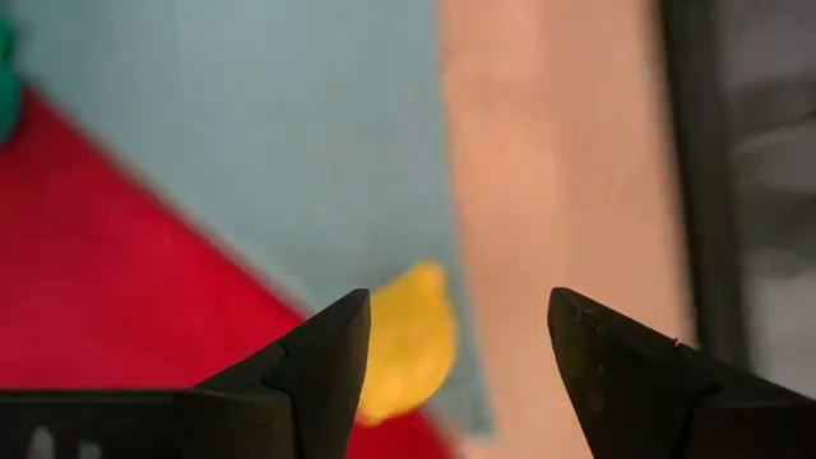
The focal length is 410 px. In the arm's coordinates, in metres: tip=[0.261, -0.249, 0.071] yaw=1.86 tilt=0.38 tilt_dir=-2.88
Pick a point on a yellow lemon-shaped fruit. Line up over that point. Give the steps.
Yellow lemon-shaped fruit: pixel (404, 344)
Where the gripper would land: (436, 288)
Error right in the image ≈ -0.012 m
Error up in the image ≈ -0.019 m
Image right, in the arm's axes = (cos(yaw), sin(yaw)) = (cos(1.86), sin(1.86)) = (-0.285, 0.958)
Image up, in the arm's axes = (-sin(yaw), cos(yaw)) = (-0.958, -0.285)
Move = error right * image right + error up * image up = -0.012 * (-0.285, 0.958) + (-0.019) * (-0.958, -0.285) = (0.022, -0.006) m
Target = tip + move = (0.261, -0.249) + (0.022, -0.006) = (0.283, -0.255) m
Length of the move = sqrt(0.022^2 + (-0.006)^2) = 0.023 m
Already lined up (within 0.02 m)? 0.023 >= 0.02, so no
